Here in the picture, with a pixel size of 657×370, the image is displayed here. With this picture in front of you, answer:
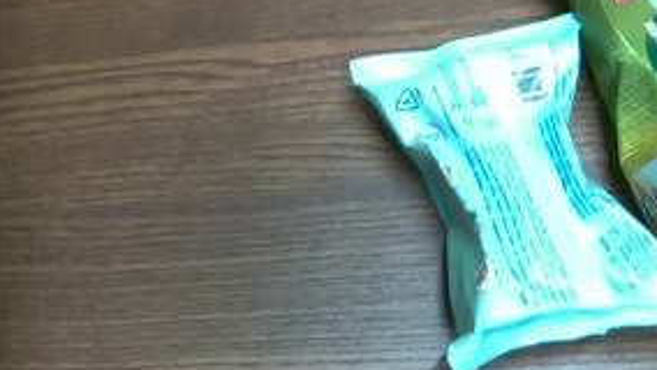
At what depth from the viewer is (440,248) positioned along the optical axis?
287 millimetres

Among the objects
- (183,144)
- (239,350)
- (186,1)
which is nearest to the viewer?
(239,350)

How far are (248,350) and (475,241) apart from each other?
0.299 feet

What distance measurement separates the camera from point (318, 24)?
1.076 ft

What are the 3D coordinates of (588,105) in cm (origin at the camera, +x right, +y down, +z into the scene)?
(10.1, -3.1, 30.4)

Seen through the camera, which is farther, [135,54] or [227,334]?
[135,54]

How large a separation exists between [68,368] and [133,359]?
1.01 inches

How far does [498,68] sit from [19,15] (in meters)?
0.22

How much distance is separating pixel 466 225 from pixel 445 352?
48 mm

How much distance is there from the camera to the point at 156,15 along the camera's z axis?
13.25 inches

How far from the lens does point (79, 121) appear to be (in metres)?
0.32

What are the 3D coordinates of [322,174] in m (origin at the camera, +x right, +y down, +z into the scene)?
(-0.003, -0.004, 0.301)

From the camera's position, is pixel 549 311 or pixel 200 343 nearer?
pixel 549 311

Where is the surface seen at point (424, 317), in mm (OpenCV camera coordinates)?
(34, 48, 277)

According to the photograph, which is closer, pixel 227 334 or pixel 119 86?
pixel 227 334

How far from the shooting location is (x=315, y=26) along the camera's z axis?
328 millimetres

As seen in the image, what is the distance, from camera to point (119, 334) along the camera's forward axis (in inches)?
11.08

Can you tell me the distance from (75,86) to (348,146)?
0.12 metres

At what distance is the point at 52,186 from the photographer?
30.7 cm

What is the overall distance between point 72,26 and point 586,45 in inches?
8.72

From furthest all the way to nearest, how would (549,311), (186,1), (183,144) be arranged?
(186,1)
(183,144)
(549,311)

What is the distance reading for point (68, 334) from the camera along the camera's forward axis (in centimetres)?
28.3

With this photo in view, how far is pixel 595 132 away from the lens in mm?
300
